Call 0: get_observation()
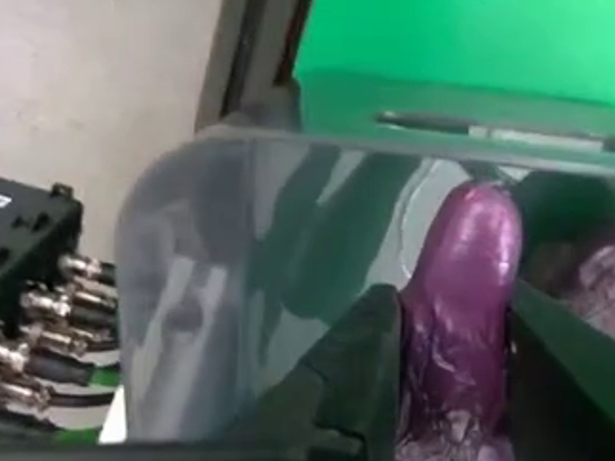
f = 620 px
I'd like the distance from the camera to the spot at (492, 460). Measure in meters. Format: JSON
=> {"value_m": 0.091}
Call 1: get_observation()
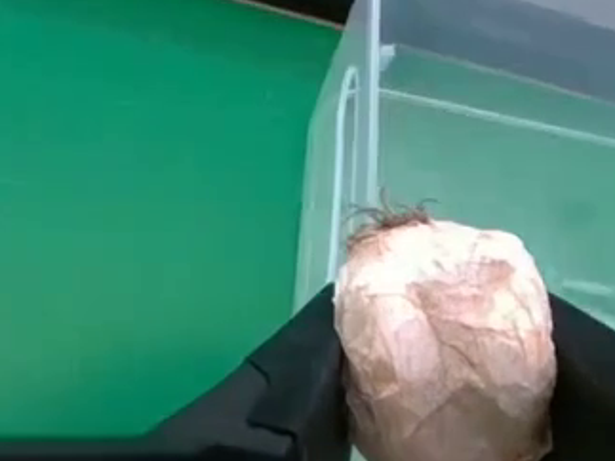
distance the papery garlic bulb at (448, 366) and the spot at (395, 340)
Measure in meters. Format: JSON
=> {"value_m": 0.008}
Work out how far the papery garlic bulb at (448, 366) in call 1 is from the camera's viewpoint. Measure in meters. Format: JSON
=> {"value_m": 0.080}
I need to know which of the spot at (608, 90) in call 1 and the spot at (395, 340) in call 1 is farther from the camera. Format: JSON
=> {"value": "spot at (608, 90) in call 1"}
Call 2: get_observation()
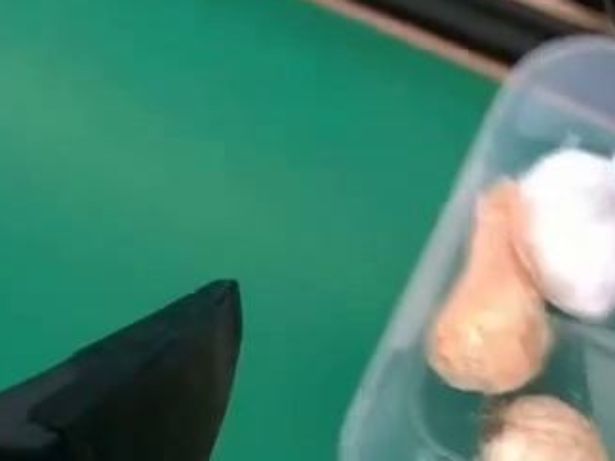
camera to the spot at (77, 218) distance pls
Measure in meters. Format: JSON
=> {"value_m": 0.275}
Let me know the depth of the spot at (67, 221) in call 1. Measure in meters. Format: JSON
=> {"value_m": 0.190}
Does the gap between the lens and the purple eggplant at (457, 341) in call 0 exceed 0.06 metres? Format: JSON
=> {"value": true}
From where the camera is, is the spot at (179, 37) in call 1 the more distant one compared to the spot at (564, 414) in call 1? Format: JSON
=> {"value": true}
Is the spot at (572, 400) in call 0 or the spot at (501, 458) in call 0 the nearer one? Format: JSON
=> {"value": "spot at (572, 400) in call 0"}
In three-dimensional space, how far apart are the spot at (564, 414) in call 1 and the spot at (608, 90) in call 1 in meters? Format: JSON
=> {"value_m": 0.184}
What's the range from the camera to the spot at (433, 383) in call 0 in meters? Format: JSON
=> {"value_m": 0.089}
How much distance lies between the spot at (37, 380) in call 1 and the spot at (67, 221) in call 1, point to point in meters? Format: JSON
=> {"value_m": 0.045}
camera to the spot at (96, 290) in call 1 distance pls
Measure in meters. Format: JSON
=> {"value_m": 0.187}
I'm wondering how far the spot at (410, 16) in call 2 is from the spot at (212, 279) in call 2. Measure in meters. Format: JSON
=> {"value_m": 0.137}
